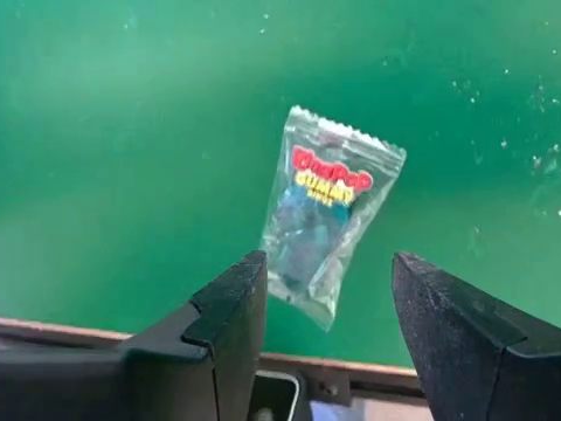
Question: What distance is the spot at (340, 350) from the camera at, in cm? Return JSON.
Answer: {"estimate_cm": 17.3}

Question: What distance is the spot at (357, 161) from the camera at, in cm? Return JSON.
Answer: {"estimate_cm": 12.4}

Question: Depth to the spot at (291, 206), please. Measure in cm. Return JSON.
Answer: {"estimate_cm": 14.1}

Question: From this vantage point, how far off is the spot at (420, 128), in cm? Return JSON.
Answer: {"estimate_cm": 11.5}

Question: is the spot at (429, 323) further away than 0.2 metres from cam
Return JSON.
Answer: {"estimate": false}

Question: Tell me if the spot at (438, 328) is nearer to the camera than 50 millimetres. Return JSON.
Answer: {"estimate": false}

